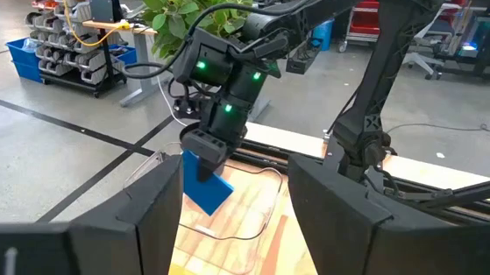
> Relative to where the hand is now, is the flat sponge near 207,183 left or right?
left
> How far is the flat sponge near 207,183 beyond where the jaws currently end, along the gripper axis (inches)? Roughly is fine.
~12 in
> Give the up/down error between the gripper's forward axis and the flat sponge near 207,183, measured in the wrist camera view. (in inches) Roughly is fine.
down by 8 in
